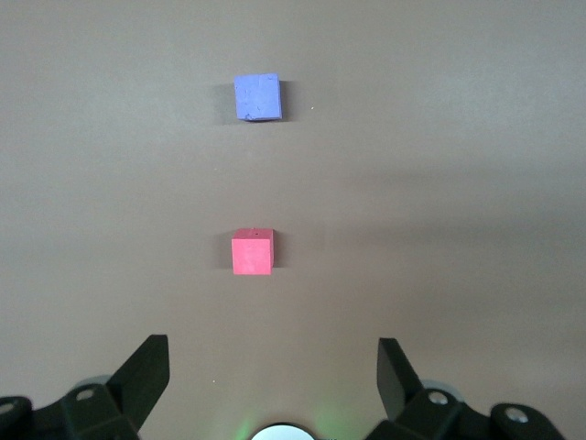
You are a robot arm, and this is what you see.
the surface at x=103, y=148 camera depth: 22.7 inches
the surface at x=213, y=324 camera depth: 25.5 inches
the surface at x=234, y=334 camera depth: 25.7 inches
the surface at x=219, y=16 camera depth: 20.8 inches
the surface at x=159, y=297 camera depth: 25.1 inches
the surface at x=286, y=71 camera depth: 21.5 inches
